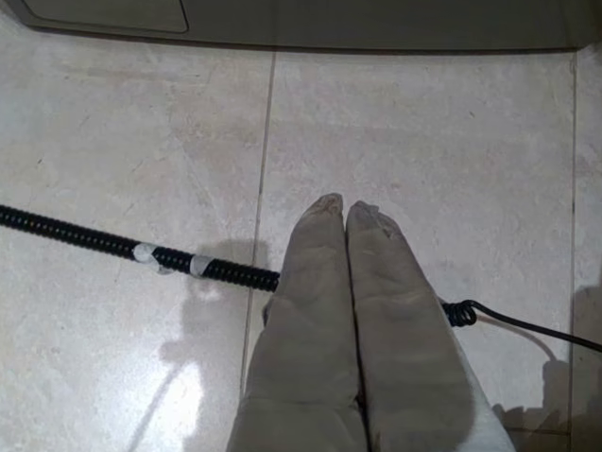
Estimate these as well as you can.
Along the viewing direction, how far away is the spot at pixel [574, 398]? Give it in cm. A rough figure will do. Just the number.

63

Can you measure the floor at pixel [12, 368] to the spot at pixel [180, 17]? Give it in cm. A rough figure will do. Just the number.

39

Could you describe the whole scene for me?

Two pale grey, wrapped-looking gripper fingers reach up from the bottom of the photo over a light tiled floor. A black ribbed tube with whitish bands runs in from the left and passes behind the fingers, and a thin black cord with a small coil comes out on the right. The base of a grey object stretches along the top edge.

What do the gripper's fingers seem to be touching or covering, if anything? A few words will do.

Apparently a black ribbed tube or cable.

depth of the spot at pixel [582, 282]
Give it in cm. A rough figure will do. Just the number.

65

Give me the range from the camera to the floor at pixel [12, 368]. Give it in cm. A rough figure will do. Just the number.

62

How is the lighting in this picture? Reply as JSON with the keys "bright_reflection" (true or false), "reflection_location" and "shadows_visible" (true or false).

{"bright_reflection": true, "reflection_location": "lower left", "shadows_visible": true}

